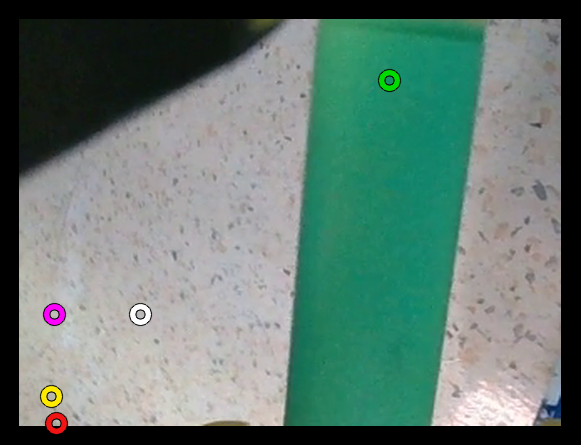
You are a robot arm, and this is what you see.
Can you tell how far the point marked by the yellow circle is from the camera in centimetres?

~35.9 cm

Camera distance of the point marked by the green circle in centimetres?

~6.6 cm

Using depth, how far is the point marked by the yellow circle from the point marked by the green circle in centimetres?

~33.7 cm

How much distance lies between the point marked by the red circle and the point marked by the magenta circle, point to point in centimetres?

~5.8 cm

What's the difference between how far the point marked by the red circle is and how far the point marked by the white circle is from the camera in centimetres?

~6.7 cm

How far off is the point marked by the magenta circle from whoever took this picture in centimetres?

~34.7 cm

